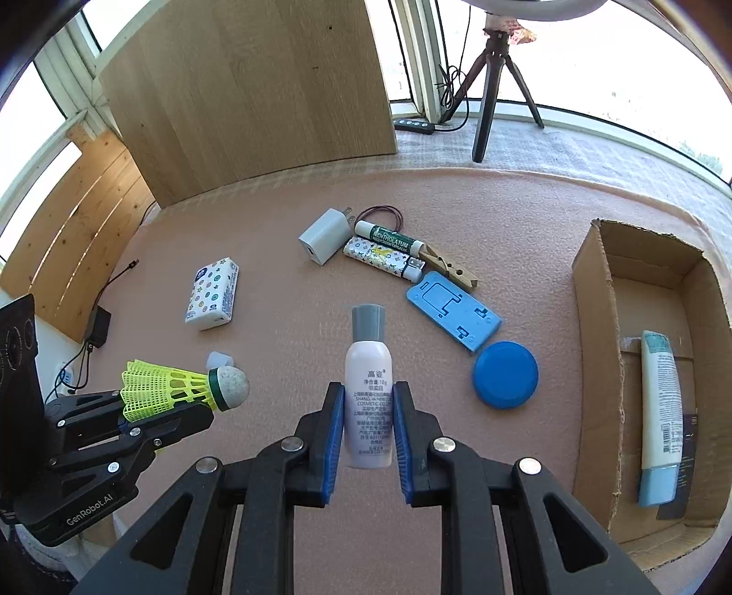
Treating the image as a 2D array with row 0 at the bottom, is the small white bottle at x=367, y=428 in a higher-numbered row than the white charger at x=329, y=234? No
A point one quarter of the way from the small white bottle at x=367, y=428 toward the shuttlecock lies on which side of the small white bottle at x=367, y=428, right or left? Left
After trading the spots of the shuttlecock and the small white bottle at x=367, y=428, which way would the small white bottle at x=367, y=428 have moved in the picture, left or right? Left
Would the shuttlecock need a longer hook than the white charger to pull it in to the camera? No
